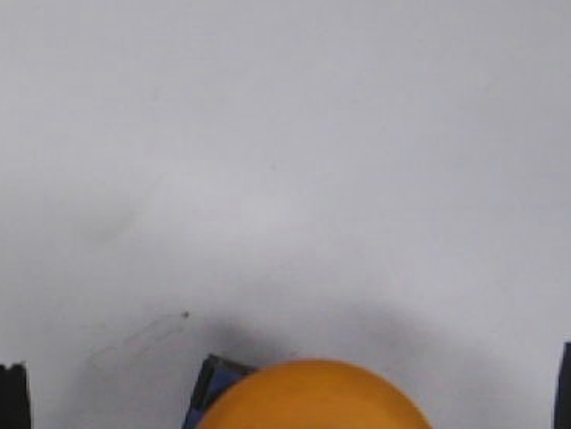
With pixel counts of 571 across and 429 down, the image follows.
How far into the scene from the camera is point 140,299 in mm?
176

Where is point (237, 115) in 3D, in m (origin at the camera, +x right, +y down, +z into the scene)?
(-0.012, -0.024, 0.187)

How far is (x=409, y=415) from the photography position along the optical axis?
10.5 centimetres

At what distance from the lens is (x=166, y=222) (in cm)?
18.0

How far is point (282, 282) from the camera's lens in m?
0.181

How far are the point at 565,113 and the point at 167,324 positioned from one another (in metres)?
0.115

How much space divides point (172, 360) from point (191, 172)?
45mm

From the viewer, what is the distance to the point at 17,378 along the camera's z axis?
98 millimetres

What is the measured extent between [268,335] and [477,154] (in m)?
0.070

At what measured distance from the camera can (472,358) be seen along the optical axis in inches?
7.21

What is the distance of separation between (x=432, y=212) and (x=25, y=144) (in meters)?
0.099

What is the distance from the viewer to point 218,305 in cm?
17.8

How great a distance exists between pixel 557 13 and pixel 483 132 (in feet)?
0.130

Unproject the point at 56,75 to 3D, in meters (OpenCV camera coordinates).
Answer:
(-0.055, -0.033, 0.183)

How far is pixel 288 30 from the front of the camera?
0.193m

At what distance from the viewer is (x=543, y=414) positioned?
0.600 ft

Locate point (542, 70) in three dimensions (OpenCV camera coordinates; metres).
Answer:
(0.067, -0.037, 0.199)

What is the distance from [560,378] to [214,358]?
85 mm
